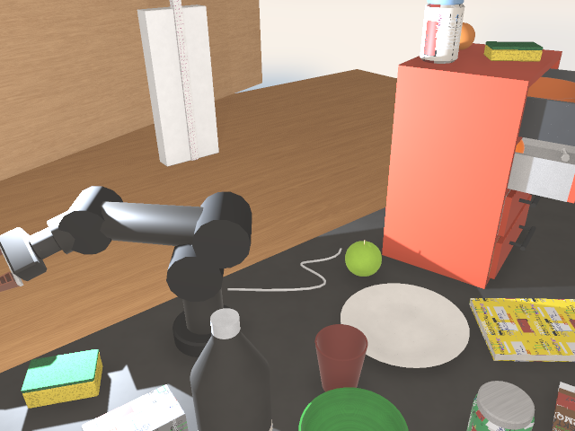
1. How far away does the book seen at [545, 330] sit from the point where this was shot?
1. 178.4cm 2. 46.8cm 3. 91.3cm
3.
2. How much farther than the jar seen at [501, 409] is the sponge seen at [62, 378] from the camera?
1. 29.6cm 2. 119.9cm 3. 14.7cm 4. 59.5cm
3.
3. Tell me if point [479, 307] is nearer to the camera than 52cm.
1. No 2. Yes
1.
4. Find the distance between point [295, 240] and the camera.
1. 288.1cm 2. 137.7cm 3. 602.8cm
1.
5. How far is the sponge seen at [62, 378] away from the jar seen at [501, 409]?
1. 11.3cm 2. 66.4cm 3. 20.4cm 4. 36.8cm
2.
